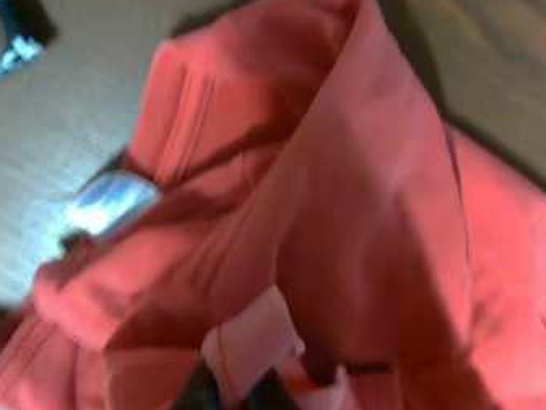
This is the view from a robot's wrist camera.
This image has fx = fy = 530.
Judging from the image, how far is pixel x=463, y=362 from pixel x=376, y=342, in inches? 1.4 in
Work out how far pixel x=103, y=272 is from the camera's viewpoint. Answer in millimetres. 186 mm
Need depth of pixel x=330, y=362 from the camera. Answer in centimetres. 19.9 cm
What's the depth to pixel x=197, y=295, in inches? 7.1 in
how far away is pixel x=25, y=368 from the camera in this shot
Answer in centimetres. 19.6 cm
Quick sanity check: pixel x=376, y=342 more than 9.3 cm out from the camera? yes
